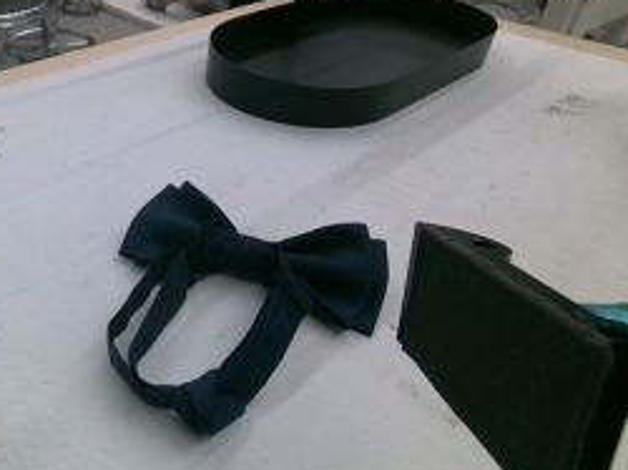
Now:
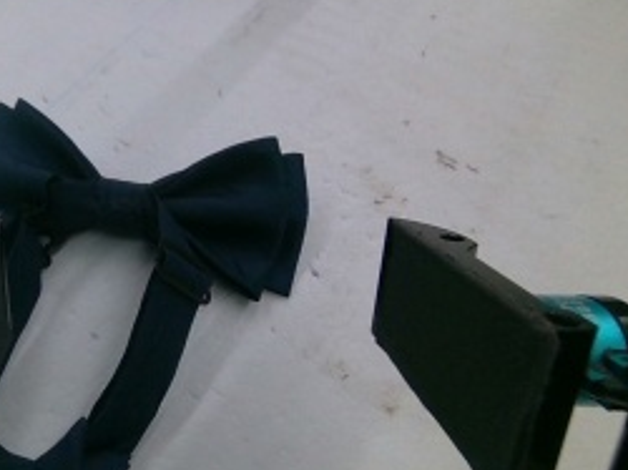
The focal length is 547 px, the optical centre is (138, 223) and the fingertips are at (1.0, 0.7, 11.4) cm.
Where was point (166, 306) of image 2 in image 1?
[281, 307]
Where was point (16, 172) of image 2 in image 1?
[178, 223]
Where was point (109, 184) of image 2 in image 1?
[244, 238]
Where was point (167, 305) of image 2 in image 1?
[281, 307]
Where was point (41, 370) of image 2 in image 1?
[180, 350]
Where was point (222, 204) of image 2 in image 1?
[325, 261]
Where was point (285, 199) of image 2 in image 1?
[371, 266]
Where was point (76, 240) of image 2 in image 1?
[214, 276]
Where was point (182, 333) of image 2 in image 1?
[289, 332]
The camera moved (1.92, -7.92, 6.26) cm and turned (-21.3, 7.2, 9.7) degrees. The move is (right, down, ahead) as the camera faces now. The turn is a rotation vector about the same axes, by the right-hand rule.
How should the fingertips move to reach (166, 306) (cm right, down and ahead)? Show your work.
Match in image 1: (281, 307)
Lens distortion: small
With the camera's turn undone = (281, 307) rotated by (21.3, -7.2, -9.7) degrees = (206, 83)
Shift in y = 83 - 306 = -223 px
Pixels from centre = 83 - 223 = -140 px
Depth = (focal length · move down - pixels from centre · move ahead) / shift = (547 · (-7.92) - (-140) · 6.26) / (-223) = (-4332.24 - (-876.4)) / (-223) = -3455.84 / (-223) = 15.5 cm
Right of the camera = (x - centre x) · depth / focal length = (166 - 138) · 15.5 / 547 = 0.8 cm
Down from the camera = (y - centre y) · depth / focal length = (306 - 223) · 15.5 / 547 = 2.4 cm
From the fingertips = (right, down, depth) - fingertips = (0.8, 2.4, 15.5) - (1.0, 0.7, 11.4) = (-0.2, 1.7, 4.1) cm
If I closed now, would that point be between the fingertips? no
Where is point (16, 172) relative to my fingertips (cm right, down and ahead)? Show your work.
Match in image 1: (178, 223)
Lens distortion: small
With the camera's turn undone = (178, 223) rotated by (21.3, -7.2, -9.7) degrees = (90, 9)
Shift in y = 9 - 172 = -163 px
Pixels from centre = 9 - 223 = -214 px
Depth = (focal length · move down - pixels from centre · move ahead) / shift = (547 · (-7.92) - (-214) · 6.26) / (-163) = (-4332.24 - (-1339.64)) / (-163) = -2992.6 / (-163) = 18.4 cm
Right of the camera = (x - centre x) · depth / focal length = (16 - 138) · 18.4 / 547 = -4.1 cm
Down from the camera = (y - centre y) · depth / focal length = (172 - 223) · 18.4 / 547 = -1.7 cm
From the fingertips = (right, down, depth) - fingertips = (-4.1, -1.7, 18.4) - (1.0, 0.7, 11.4) = (-5.1, -2.4, 7.0) cm
If I closed now, would that point be between the fingertips? no
